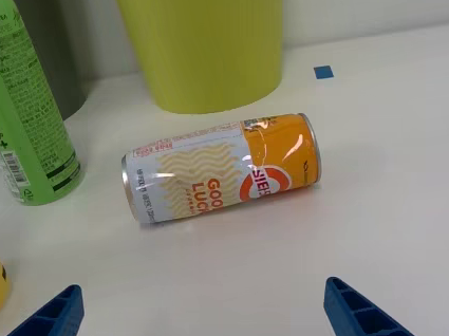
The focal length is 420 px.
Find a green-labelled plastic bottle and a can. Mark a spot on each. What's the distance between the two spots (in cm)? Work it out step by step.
Green-labelled plastic bottle: pixel (11, 104), depth: about 30.2 cm
Can: pixel (223, 167), depth: about 27.5 cm
Difference across the image: about 16.1 cm
Depth difference = 30.2 - 27.5 = 2.7 cm
Total distance = sqrt(difference across the image^2 + depth difference^2) = sqrt(16.1^2 + 2.7^2) = 16.3 cm
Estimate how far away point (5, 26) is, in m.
0.28
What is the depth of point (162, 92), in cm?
45.3
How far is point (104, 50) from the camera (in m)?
0.58
